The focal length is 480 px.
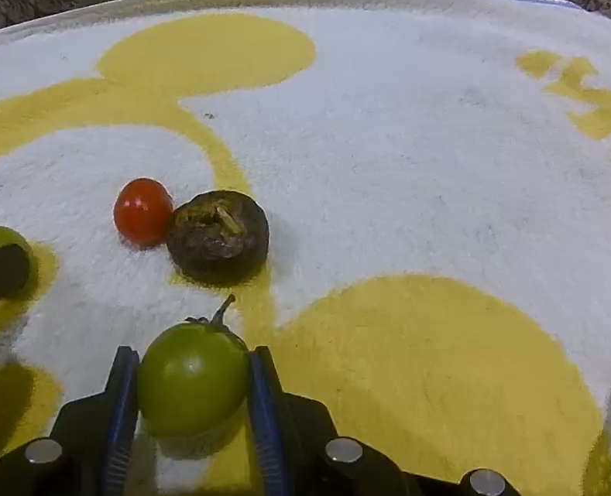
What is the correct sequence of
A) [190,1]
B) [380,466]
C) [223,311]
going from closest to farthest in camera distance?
[380,466] → [223,311] → [190,1]

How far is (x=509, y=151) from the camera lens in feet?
0.711

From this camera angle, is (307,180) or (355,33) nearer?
(307,180)

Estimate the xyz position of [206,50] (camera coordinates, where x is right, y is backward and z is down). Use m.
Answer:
(-0.062, -0.297, -0.134)

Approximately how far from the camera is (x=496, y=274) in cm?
17.7

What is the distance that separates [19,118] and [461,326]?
0.886 feet

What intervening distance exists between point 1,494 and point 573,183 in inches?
9.39

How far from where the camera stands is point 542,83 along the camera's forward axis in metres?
0.247

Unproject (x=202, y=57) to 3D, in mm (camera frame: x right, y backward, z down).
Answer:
(-63, -290, -126)

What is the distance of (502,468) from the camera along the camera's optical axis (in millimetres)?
130

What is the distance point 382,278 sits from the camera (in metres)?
0.179

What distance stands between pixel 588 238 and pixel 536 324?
0.054 meters

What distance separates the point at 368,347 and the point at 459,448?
47 millimetres

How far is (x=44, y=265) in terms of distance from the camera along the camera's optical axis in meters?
0.184

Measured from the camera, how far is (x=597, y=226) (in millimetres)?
186

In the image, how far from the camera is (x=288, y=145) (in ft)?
0.745

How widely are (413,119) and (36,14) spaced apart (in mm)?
412

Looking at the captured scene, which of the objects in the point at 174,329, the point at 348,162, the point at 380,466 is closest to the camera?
the point at 380,466

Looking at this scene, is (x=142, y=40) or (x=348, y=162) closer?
(x=348, y=162)

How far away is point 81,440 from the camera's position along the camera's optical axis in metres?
0.076

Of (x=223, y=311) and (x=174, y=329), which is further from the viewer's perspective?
(x=223, y=311)

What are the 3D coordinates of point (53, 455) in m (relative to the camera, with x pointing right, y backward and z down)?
(-0.041, -0.068, 0.037)

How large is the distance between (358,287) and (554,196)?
0.349 feet
